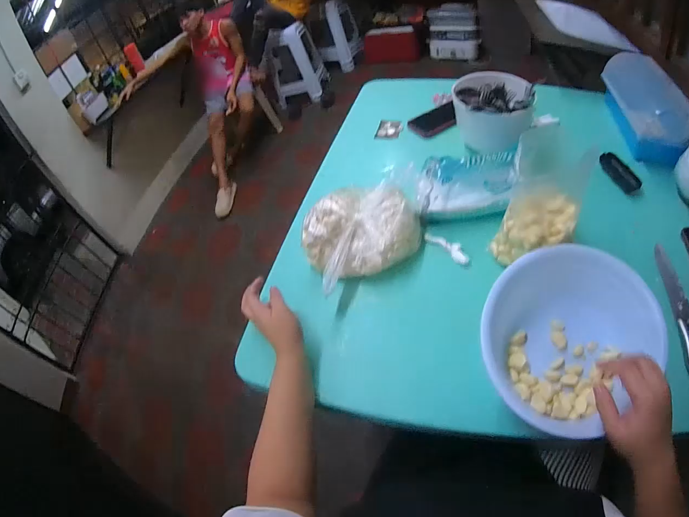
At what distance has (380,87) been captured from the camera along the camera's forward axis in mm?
890

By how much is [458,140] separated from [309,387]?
0.592 metres

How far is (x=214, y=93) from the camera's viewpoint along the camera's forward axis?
6.235 ft

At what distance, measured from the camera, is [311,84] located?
242.5 centimetres

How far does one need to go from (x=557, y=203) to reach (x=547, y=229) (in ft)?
0.185

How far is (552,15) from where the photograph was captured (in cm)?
71.5

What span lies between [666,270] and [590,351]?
23.8cm

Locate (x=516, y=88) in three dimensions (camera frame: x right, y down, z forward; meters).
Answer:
(0.336, -0.349, 0.547)

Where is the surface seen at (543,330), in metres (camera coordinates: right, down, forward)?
(0.279, 0.103, 0.406)

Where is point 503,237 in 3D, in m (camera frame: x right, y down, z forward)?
(0.237, -0.032, 0.463)

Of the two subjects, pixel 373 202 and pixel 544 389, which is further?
pixel 373 202

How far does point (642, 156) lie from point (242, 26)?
2382mm

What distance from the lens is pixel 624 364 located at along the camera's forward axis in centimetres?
23.0

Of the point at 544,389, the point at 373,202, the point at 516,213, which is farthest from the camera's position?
the point at 373,202

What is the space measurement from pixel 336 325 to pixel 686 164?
0.747 meters

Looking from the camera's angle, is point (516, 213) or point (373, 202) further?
point (373, 202)

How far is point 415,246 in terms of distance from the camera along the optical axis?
537 mm

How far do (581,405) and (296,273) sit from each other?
49.6cm

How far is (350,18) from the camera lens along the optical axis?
7.663 ft

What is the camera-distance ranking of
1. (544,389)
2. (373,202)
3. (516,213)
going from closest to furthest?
(544,389)
(516,213)
(373,202)

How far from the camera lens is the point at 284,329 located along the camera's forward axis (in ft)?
1.489

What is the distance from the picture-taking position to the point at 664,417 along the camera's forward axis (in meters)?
0.179
